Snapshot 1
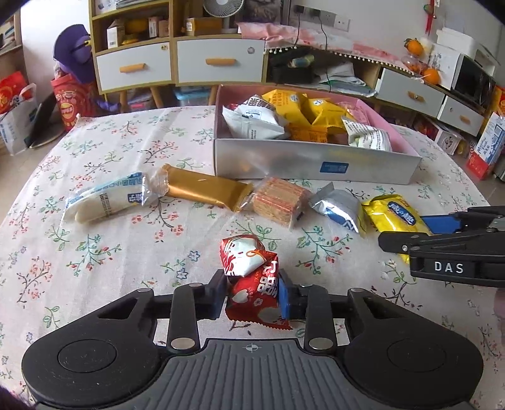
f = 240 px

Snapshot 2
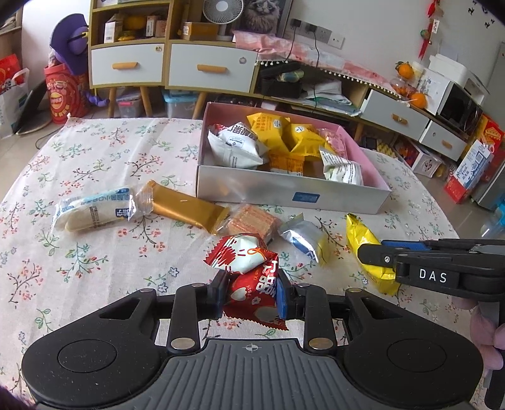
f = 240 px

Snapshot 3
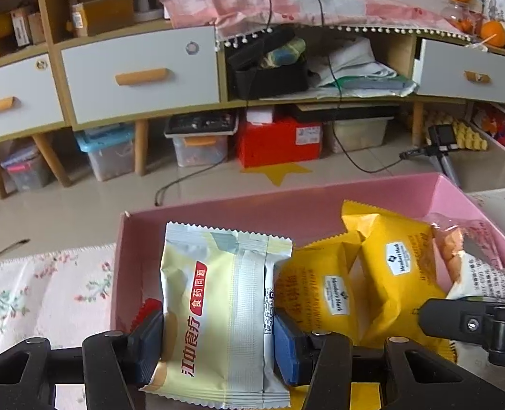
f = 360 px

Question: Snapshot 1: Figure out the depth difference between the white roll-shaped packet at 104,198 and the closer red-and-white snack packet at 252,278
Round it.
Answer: 6 cm

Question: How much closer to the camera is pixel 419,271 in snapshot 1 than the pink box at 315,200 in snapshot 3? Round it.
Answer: 12 cm

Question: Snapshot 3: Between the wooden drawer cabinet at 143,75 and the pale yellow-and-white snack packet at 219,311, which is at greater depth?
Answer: the wooden drawer cabinet

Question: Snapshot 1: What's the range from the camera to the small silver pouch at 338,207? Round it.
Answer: 19 cm

